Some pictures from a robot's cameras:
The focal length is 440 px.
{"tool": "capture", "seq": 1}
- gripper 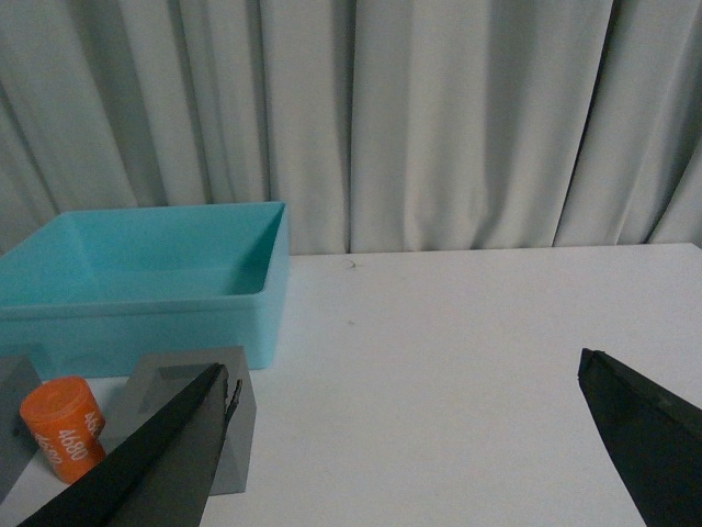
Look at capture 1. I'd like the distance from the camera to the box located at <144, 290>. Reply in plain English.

It's roughly 61.6 centimetres from the lens.

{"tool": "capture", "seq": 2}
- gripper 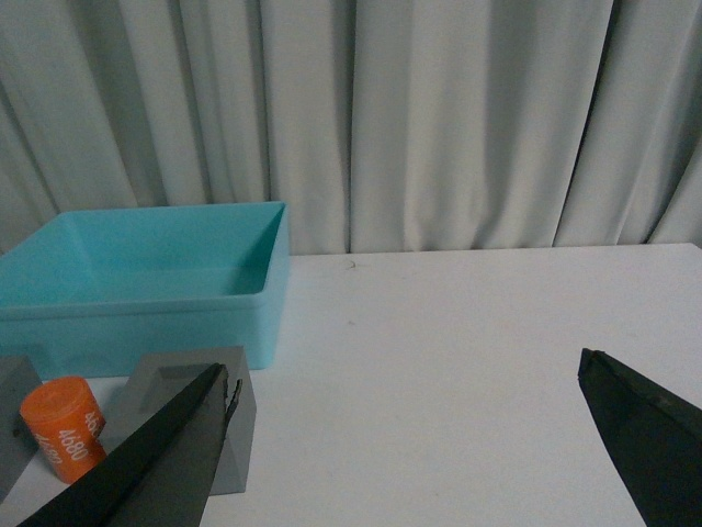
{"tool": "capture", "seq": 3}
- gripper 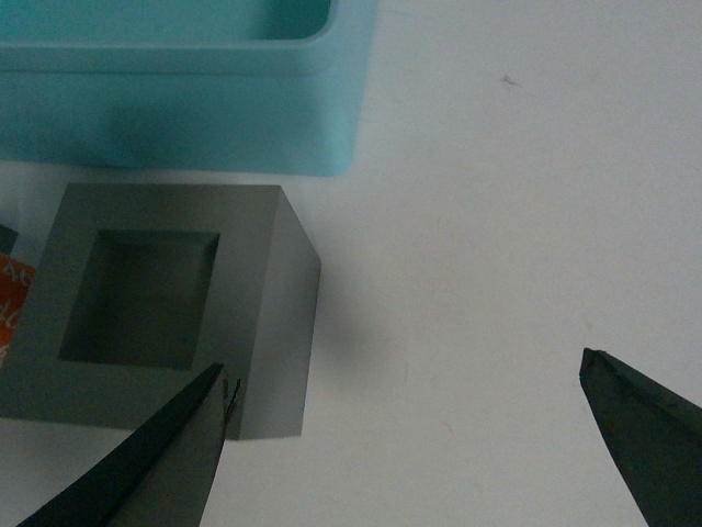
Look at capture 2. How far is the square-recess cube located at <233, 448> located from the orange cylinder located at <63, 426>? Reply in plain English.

About 13.1 centimetres apart.

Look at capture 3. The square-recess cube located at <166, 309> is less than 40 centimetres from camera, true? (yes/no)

yes

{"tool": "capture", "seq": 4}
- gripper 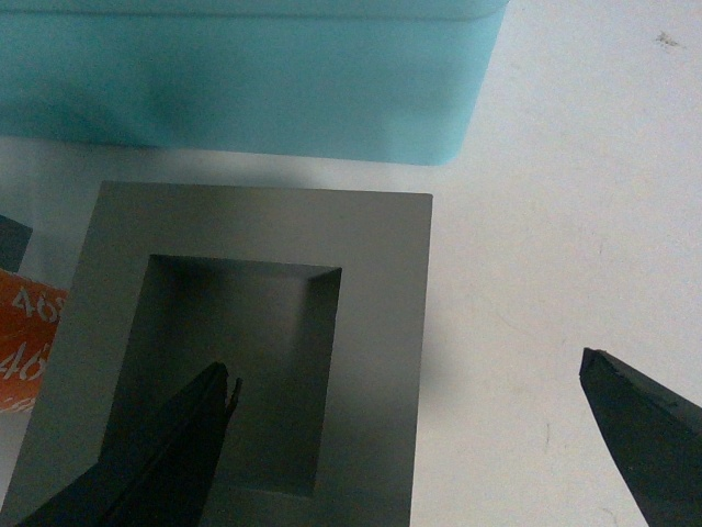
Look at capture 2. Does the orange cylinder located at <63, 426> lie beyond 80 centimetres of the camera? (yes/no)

no

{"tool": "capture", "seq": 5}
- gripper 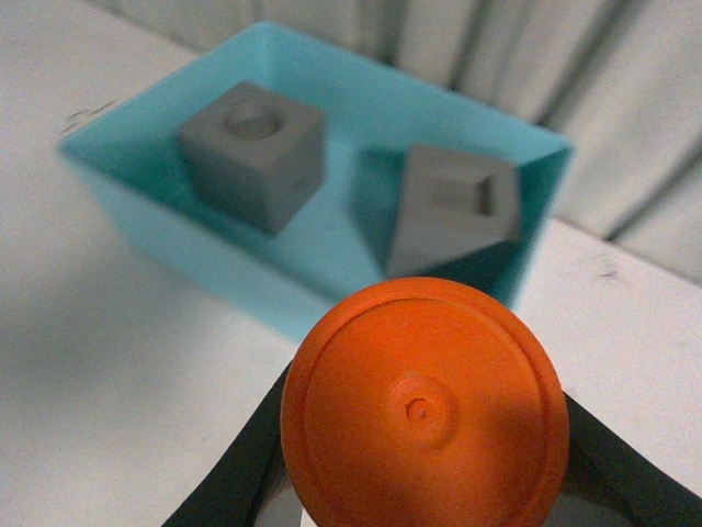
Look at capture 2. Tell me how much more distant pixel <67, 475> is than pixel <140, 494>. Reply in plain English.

My estimate is 29.1 centimetres.

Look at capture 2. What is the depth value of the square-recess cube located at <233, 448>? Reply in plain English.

It's 32.6 centimetres away.

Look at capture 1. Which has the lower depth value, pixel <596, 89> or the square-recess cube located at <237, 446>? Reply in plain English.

That's the square-recess cube located at <237, 446>.

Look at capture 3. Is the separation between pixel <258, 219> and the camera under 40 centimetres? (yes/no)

yes

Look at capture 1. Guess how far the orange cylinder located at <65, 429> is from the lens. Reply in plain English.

The depth is 33.1 centimetres.

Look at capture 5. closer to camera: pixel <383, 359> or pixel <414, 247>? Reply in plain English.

Pixel <383, 359> sits closer.

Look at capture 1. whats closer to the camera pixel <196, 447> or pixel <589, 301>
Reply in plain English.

Pixel <196, 447>, it seems.

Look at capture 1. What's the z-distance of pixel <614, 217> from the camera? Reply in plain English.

I'd estimate 66.2 centimetres.

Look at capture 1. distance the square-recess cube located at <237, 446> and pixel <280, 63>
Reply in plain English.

43.3 centimetres or so.

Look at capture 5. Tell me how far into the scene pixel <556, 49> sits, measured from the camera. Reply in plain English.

Approximately 32.7 centimetres.

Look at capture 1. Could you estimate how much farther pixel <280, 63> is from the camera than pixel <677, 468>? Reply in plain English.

About 45.5 centimetres.

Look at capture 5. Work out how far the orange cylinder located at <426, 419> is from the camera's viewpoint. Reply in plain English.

Estimated at 7.1 centimetres.

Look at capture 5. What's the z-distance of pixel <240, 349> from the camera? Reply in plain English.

Estimated at 33.2 centimetres.

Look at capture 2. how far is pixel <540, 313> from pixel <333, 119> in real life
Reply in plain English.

The distance is about 36.9 centimetres.

